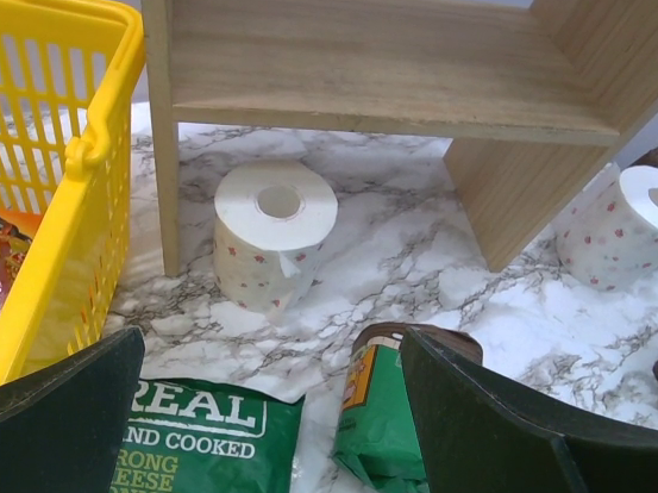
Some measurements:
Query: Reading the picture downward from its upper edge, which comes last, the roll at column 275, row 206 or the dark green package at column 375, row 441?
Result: the dark green package
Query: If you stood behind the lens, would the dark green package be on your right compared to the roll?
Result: yes
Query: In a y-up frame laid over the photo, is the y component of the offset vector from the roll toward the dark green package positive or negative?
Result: negative
